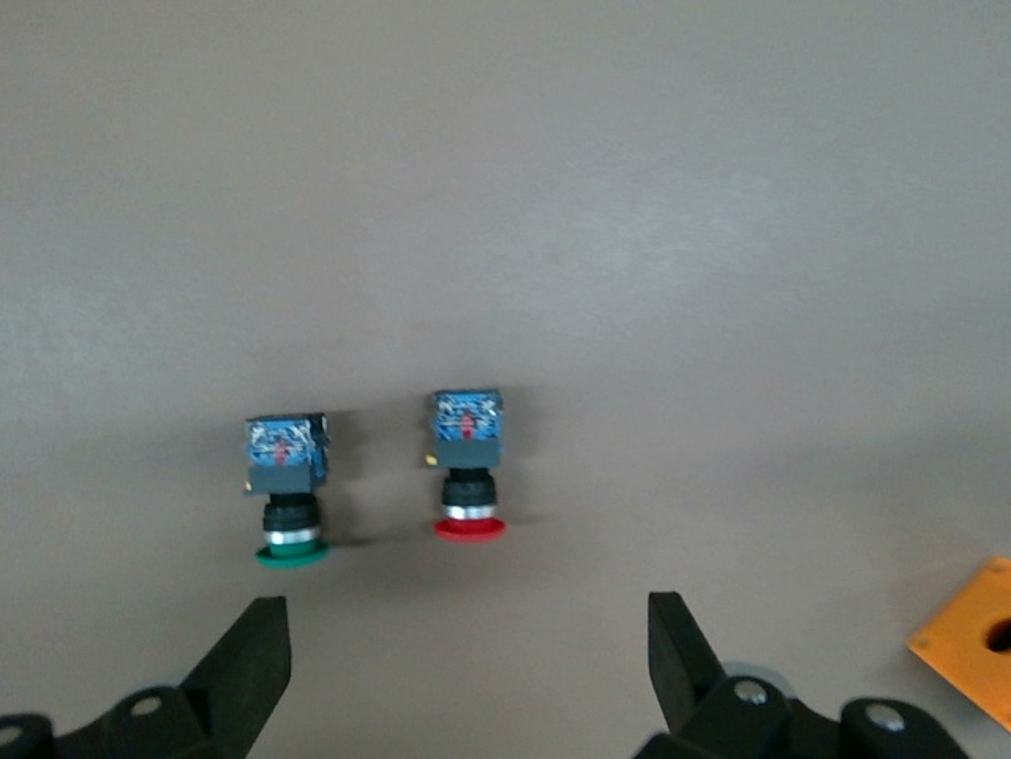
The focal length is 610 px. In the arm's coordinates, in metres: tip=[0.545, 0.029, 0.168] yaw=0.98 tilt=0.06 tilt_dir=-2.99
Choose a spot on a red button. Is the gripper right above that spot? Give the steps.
Red button: pixel (469, 459)
Where the gripper would land: (499, 466)
Error right in the image: about -0.014 m
Error up in the image: about 0.010 m
Image right, in the arm's axes = (cos(yaw), sin(yaw)) = (cos(0.98), sin(0.98)) = (0.557, 0.830)
Image up, in the arm's axes = (-sin(yaw), cos(yaw)) = (-0.830, 0.557)
Move = error right * image right + error up * image up = -0.014 * (0.557, 0.830) + 0.010 * (-0.830, 0.557) = (-0.016, -0.006) m
Goal = tip + move = (0.545, 0.029) + (-0.016, -0.006) = (0.529, 0.023) m
Length of the move = sqrt((-0.016)^2 + (-0.006)^2) = 0.017 m
Lined up (within 0.02 m)? 0.017 < 0.02, so yes
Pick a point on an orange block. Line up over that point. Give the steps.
Orange block: pixel (972, 641)
Where the gripper would land: (499, 466)
Error right in the image: about 0.247 m
Error up in the image: about -0.088 m
Image right, in the arm's axes = (cos(yaw), sin(yaw)) = (cos(0.98), sin(0.98)) = (0.557, 0.830)
Image up, in the arm's axes = (-sin(yaw), cos(yaw)) = (-0.830, 0.557)
Move = error right * image right + error up * image up = 0.247 * (0.557, 0.830) + (-0.088) * (-0.830, 0.557) = (0.211, 0.156) m
Goal = tip + move = (0.545, 0.029) + (0.211, 0.156) = (0.756, 0.185) m
Length of the move = sqrt(0.211^2 + 0.156^2) = 0.262 m
Lined up before the move (within 0.02 m)? 0.262 >= 0.02, so no
